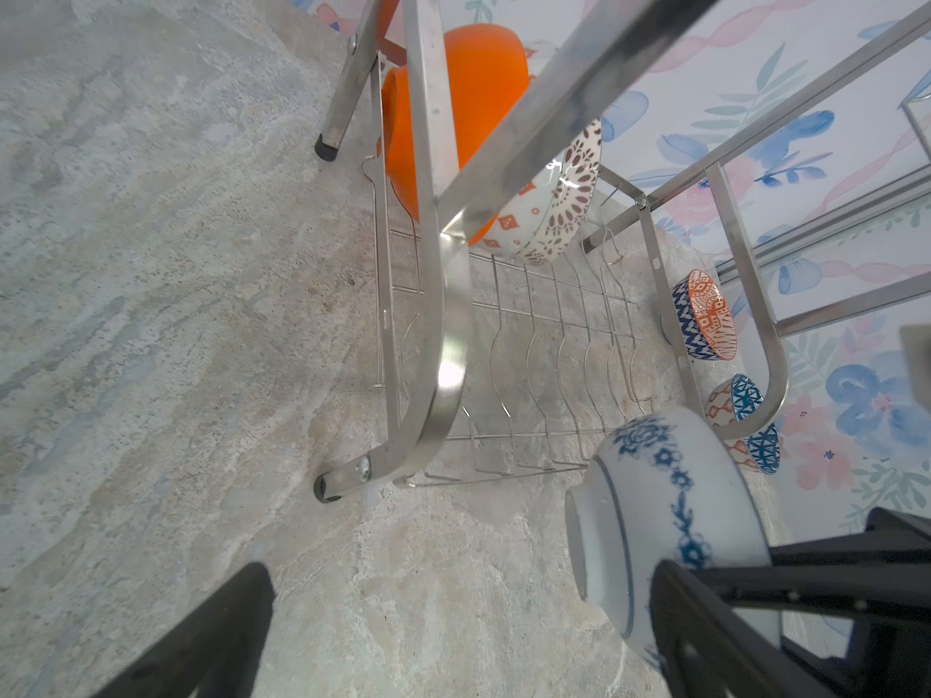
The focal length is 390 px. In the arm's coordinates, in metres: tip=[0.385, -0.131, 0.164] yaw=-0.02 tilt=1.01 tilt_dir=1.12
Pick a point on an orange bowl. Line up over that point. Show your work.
Orange bowl: pixel (474, 91)
Spot straight below the gripper: (299, 561)
Error right in the image ≈ 0.019 m
Error up in the image ≈ 0.198 m
Image right, in the arm's axes = (cos(yaw), sin(yaw)) = (cos(-0.02), sin(-0.02)) = (1.000, -0.020)
Image up, in the arm's axes = (-sin(yaw), cos(yaw)) = (0.020, 1.000)
Move = error right × image right + error up × image up = 0.019 × (1.000, -0.020) + 0.198 × (0.020, 1.000) = (0.023, 0.198) m
Target = tip + move = (0.385, -0.131) + (0.023, 0.198) = (0.408, 0.067) m
Length of the move = √(0.023² + 0.198²) = 0.199 m
Lined up before moving (within 0.02 m)? 0.199 ≥ 0.02, so no
